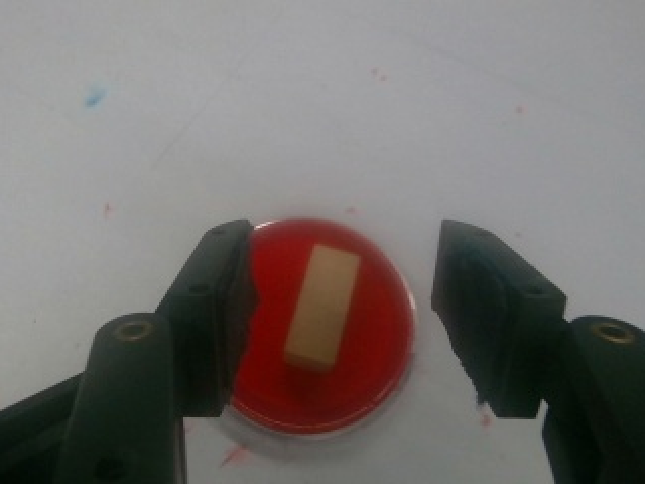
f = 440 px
range to the round red dish at pixel (x=379, y=331) ... 6in
Distance (pixel (x=130, y=31), pixel (x=472, y=144)) ... 7in
which nearer pixel (x=617, y=240) vs the small tan rectangular block at pixel (x=321, y=307) ... the small tan rectangular block at pixel (x=321, y=307)
estimated depth of pixel (x=198, y=150) ... 8in
less depth (pixel (x=500, y=259) vs pixel (x=180, y=53)) ... pixel (x=500, y=259)
farther from viewpoint pixel (x=254, y=382) vs pixel (x=472, y=144) ... pixel (x=472, y=144)
pixel (x=130, y=31) distance to camera ... 9in
